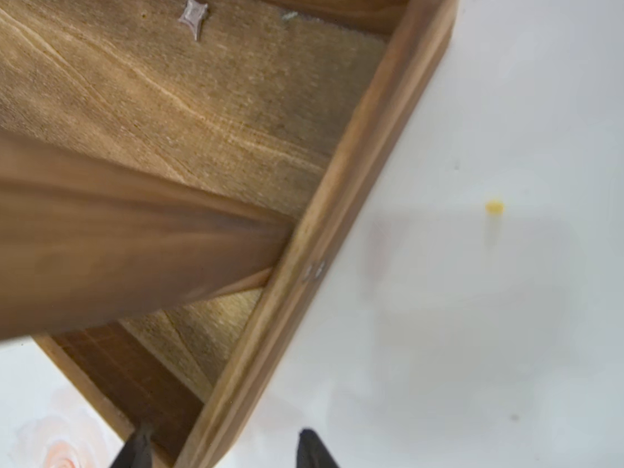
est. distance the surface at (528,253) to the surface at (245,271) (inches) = 3.3
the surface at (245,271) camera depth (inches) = 3.7
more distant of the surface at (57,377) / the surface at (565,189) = surface at (57,377)
